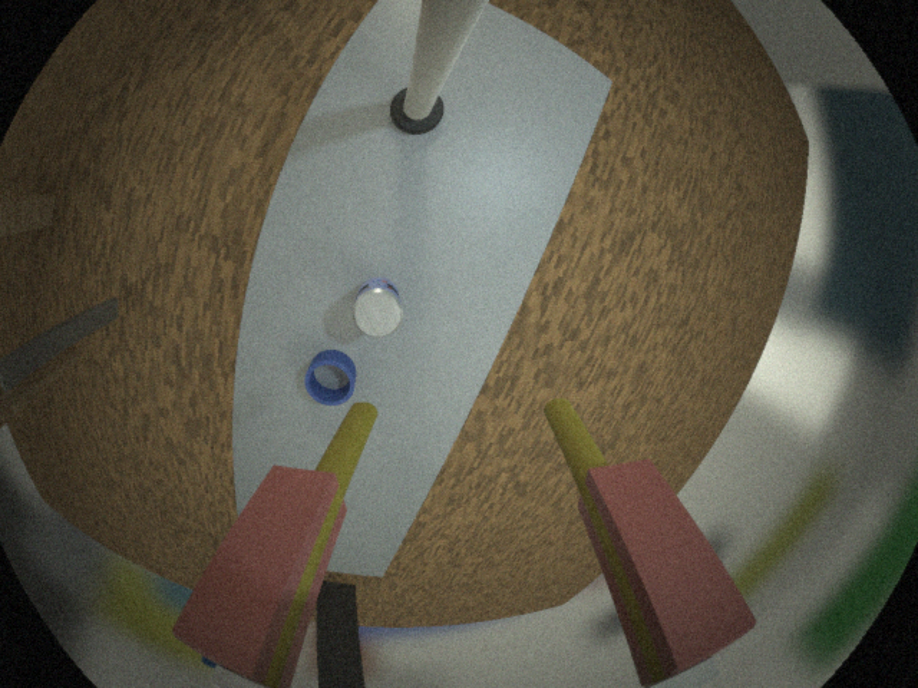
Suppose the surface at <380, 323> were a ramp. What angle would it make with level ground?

0 deg.

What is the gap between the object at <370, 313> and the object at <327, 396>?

88 millimeters.

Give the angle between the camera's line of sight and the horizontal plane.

64 deg.

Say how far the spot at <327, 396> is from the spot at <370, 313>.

220 millimeters.

